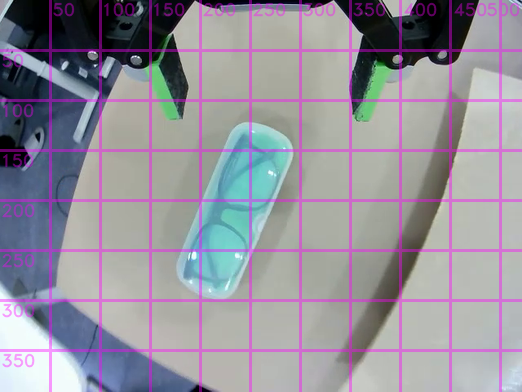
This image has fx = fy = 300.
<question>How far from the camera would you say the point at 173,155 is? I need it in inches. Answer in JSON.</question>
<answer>{"estimate_in": 11}</answer>
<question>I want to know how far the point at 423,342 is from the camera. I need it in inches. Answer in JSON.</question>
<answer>{"estimate_in": 7}</answer>
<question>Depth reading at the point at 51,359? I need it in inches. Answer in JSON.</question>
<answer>{"estimate_in": 13}</answer>
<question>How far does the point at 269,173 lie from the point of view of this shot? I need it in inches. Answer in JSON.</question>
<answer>{"estimate_in": 10}</answer>
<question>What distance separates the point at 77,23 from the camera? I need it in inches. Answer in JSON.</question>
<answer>{"estimate_in": 3}</answer>
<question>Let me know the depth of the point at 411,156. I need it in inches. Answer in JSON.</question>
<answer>{"estimate_in": 10}</answer>
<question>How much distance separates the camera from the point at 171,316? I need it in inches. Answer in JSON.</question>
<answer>{"estimate_in": 11}</answer>
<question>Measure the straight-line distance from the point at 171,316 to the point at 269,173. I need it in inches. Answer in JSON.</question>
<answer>{"estimate_in": 7}</answer>
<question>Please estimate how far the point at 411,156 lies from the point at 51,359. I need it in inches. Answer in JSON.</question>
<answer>{"estimate_in": 22}</answer>
